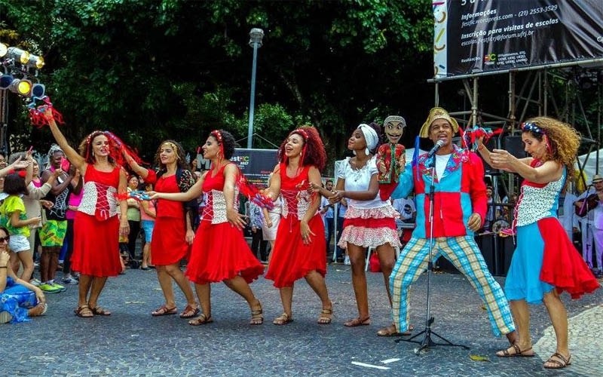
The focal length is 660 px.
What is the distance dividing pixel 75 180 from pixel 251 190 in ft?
13.7

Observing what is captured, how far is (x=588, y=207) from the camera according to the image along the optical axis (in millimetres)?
12570

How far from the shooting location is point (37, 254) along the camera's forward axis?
12.3m

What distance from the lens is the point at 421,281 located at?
35.5ft

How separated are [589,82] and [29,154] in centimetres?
1282

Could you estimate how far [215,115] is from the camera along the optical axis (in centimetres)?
2995

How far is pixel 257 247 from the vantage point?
1412cm

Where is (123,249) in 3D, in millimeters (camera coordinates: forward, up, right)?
(12703, -1188, -3447)

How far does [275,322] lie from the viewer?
6414mm

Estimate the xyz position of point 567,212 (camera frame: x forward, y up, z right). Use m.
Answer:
(13.20, -0.48, 5.35)

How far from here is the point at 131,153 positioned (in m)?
7.44

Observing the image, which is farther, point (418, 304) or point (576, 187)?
point (576, 187)

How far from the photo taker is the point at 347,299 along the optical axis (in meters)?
8.46

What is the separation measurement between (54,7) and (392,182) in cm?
1579

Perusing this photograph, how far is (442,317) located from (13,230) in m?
5.16

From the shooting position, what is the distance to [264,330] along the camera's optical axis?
613 centimetres

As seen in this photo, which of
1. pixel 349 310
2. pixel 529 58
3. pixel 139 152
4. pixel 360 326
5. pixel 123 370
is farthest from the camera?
pixel 139 152

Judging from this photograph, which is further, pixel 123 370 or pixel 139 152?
pixel 139 152

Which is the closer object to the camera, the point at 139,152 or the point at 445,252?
the point at 445,252

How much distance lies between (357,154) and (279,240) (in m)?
1.16

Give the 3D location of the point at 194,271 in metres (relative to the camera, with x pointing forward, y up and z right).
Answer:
(6.32, -0.79, -1.03)

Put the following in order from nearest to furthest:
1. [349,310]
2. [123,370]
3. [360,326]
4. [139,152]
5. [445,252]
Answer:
1. [123,370]
2. [445,252]
3. [360,326]
4. [349,310]
5. [139,152]

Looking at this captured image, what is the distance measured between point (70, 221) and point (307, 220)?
4986mm
